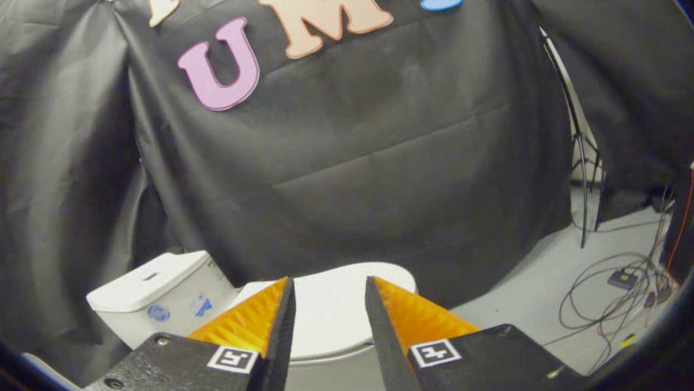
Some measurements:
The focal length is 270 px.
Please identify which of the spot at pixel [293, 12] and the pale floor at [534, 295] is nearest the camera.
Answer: The pale floor at [534, 295]
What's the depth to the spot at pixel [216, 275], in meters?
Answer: 0.647 meters
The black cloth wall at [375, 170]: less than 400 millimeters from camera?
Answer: No
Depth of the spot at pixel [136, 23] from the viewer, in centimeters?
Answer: 69.0 centimeters
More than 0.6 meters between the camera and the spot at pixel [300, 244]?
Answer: Yes
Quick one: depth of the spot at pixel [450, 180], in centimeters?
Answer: 68.4 centimeters
